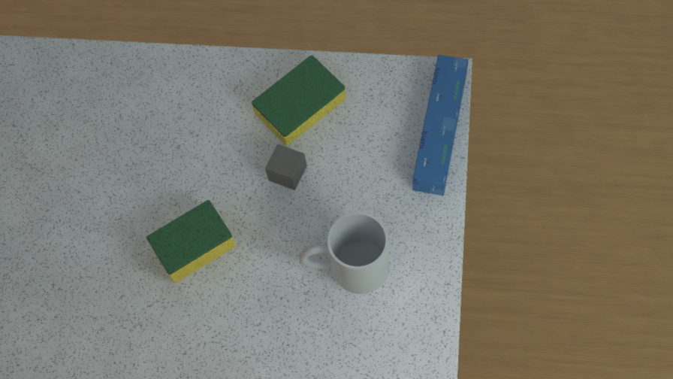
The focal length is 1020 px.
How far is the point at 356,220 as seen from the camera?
46.76 inches

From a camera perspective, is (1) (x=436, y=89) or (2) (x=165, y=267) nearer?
(2) (x=165, y=267)

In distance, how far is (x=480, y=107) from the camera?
90.32 inches

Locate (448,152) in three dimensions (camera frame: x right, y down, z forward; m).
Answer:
(0.139, -0.046, 1.256)

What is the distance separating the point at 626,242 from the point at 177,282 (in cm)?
120.5

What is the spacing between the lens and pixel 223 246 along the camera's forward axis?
123.7 centimetres

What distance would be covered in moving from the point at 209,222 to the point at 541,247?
109.1cm

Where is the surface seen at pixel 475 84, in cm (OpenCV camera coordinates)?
(31.7, -23.9, 231.8)

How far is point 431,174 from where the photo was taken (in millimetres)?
1245

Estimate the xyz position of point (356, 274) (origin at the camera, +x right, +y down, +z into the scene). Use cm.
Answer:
(2.3, 9.7, 116.2)

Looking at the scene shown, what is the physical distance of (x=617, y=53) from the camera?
2.33 meters

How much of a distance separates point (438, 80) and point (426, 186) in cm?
14.2

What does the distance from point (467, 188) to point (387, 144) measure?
3.075 ft

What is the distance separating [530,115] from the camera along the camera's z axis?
2.28 m

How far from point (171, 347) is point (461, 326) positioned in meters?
0.99

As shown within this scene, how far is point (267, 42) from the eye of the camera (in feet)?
7.87

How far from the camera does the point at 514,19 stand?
238.2 centimetres

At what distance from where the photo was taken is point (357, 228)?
1.21 m

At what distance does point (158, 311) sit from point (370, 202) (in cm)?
29.2
